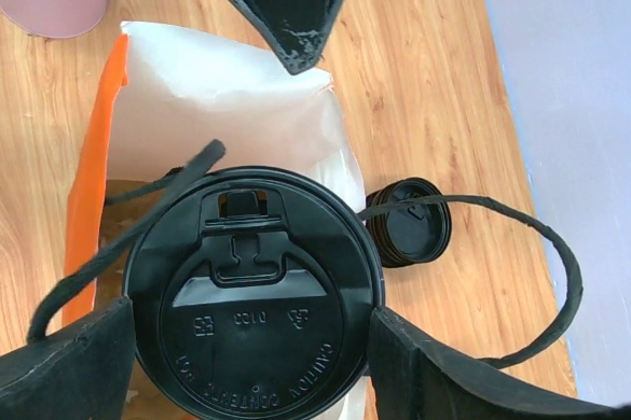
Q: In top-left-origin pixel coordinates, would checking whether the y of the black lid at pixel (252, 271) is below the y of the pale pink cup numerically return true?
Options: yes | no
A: no
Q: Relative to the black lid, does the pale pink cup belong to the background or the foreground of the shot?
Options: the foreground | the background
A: the background
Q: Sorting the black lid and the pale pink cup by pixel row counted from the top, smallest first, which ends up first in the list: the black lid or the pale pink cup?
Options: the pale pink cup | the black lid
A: the pale pink cup
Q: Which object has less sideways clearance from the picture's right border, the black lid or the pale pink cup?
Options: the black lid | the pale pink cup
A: the black lid
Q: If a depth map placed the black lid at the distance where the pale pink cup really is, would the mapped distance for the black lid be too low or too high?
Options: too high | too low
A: too high
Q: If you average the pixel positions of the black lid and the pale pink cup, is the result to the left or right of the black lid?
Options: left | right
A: left
